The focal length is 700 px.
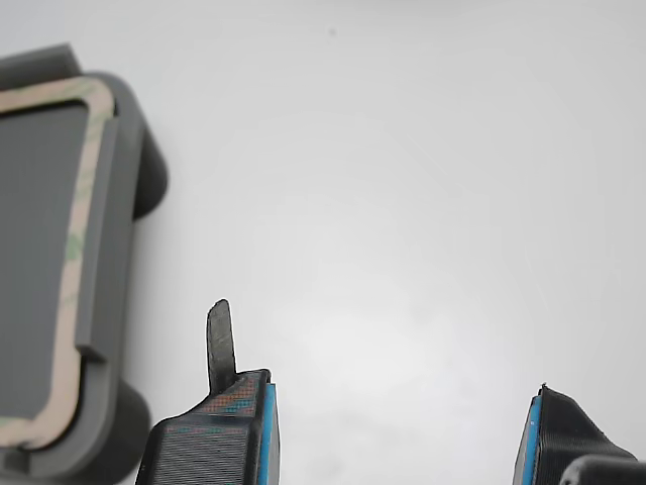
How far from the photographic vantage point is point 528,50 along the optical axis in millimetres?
336

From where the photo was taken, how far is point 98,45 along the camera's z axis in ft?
1.172

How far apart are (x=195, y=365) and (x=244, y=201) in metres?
0.077

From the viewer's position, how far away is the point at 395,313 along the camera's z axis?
0.939ft

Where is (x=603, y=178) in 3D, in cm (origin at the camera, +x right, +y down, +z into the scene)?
(12.7, -3.8, 30.5)

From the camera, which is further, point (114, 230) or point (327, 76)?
point (327, 76)

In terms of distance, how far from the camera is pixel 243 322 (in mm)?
288

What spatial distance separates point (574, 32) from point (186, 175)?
8.62 inches

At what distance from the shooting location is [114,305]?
0.786 ft

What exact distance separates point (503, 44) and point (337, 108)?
9.6 centimetres

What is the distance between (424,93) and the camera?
0.328 meters

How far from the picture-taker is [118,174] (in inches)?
9.75

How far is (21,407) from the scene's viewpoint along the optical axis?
0.222m

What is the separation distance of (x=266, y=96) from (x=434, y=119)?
8.2 cm

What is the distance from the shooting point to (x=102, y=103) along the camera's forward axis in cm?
26.6

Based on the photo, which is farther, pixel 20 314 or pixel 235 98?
pixel 235 98

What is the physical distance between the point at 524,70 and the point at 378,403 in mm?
182

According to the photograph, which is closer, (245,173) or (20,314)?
(20,314)

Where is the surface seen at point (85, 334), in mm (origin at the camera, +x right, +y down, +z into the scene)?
(-83, 25, 217)

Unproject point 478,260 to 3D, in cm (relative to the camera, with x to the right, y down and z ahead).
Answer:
(6.1, 0.1, 29.3)

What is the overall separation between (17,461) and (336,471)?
4.90 inches
